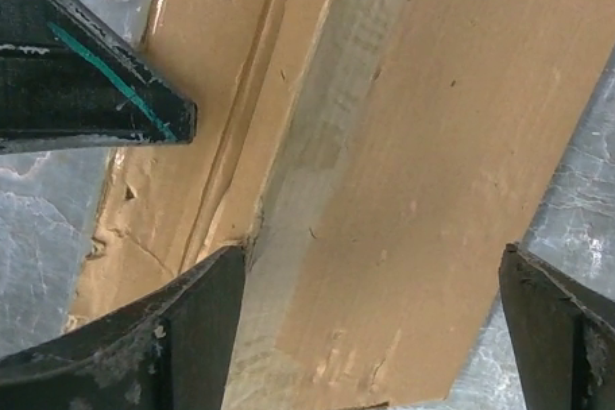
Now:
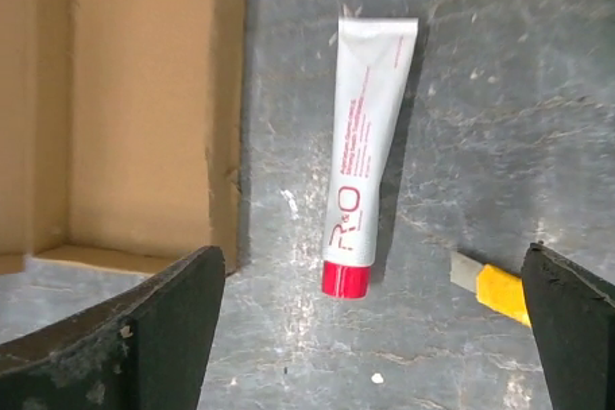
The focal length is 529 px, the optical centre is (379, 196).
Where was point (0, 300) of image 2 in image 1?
hidden
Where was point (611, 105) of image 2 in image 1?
out of view
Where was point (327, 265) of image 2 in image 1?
out of view
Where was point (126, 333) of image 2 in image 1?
on the gripper
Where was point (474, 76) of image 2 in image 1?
out of view
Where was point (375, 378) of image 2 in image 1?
out of view
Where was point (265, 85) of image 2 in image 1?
out of view
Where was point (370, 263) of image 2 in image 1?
out of view
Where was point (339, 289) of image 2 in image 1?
out of view
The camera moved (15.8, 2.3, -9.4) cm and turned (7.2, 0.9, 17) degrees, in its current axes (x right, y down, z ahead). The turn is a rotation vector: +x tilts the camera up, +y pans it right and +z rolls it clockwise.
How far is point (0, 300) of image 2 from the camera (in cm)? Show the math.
In image 1: hidden, so can't triangulate
Depth ≈ 38.2 cm
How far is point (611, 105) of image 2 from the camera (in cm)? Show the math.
In image 1: out of view, so can't triangulate
Depth ≈ 29.1 cm
